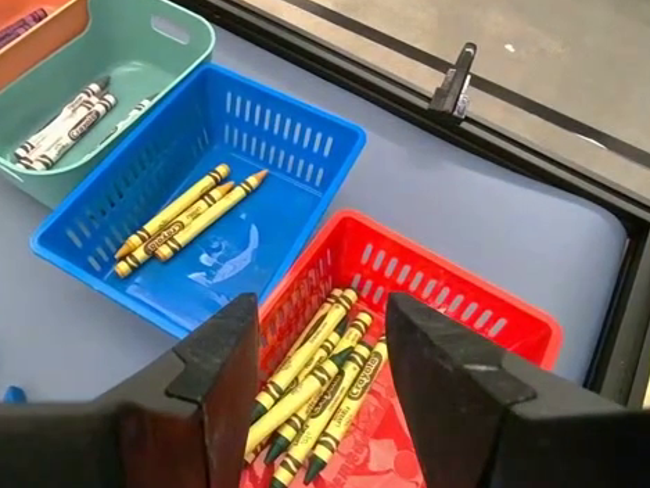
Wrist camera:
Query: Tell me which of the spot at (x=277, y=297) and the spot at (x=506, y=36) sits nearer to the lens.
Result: spot at (x=277, y=297)
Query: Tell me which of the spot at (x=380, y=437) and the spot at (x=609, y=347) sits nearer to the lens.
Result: spot at (x=380, y=437)
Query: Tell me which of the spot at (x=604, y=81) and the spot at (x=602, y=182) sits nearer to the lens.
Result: spot at (x=602, y=182)
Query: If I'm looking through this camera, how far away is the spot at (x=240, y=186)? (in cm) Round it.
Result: 29
